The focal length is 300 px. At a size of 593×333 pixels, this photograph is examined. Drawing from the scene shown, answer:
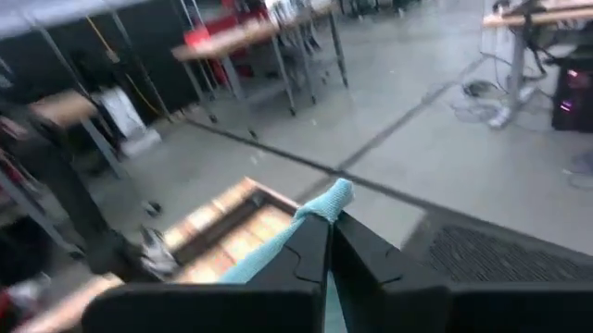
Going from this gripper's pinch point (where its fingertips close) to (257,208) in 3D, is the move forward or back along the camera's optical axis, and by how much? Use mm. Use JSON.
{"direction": "forward", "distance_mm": 736}

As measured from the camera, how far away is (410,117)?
2789 millimetres

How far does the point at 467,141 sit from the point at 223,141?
7.952ft

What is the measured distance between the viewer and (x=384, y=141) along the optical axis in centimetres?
256.2

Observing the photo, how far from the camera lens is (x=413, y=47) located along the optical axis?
14.852ft

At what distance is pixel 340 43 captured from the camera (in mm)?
3936

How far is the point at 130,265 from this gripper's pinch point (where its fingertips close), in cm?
65.2

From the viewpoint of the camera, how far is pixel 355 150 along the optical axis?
2.530 m

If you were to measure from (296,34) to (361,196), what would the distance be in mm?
2315

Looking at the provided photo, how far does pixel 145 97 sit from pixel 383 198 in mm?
3421

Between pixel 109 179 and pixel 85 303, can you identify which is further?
pixel 109 179

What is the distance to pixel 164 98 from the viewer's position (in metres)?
4.094

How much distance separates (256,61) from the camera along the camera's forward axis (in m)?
3.949

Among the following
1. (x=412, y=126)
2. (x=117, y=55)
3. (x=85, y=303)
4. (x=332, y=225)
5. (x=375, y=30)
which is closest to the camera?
(x=332, y=225)

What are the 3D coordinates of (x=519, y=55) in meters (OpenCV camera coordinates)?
(1.648, -0.851, 2.210)

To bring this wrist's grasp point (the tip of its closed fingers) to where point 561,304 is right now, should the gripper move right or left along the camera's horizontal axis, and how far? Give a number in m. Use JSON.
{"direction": "right", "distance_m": 0.020}

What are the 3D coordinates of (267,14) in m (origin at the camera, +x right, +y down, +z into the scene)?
(-0.344, -1.734, 3.340)

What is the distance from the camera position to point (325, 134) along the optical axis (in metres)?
2.919

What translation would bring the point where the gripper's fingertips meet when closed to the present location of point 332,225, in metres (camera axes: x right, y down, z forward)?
(0.000, -0.001, -0.018)

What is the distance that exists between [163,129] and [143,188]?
5.485 feet

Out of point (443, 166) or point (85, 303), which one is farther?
point (443, 166)

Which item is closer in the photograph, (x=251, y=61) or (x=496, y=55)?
(x=496, y=55)

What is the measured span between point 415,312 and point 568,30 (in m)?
2.629

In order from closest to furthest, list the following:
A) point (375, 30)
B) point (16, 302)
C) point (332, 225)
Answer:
point (332, 225)
point (16, 302)
point (375, 30)

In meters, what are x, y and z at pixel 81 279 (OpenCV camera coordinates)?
(-1.452, 0.742, 1.985)

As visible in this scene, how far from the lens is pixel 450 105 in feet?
9.094

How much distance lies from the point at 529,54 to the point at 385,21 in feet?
12.054
